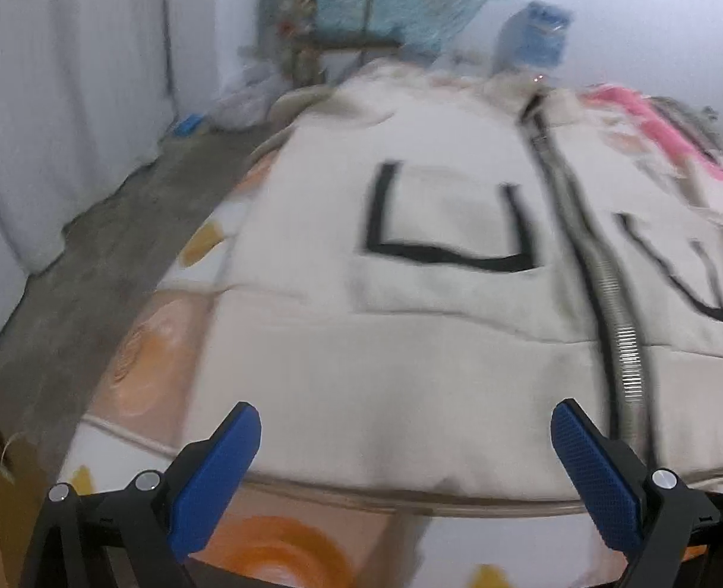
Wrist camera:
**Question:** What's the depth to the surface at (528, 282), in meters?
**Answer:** 0.195 meters

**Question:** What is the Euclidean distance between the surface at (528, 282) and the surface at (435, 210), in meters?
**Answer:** 0.075 meters

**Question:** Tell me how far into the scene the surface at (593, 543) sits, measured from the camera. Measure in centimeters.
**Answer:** 10.7 centimeters

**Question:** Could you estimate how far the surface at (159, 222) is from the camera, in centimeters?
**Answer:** 104.6 centimeters

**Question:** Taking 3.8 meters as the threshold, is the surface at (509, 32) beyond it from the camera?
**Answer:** no

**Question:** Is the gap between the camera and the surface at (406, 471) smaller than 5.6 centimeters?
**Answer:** no

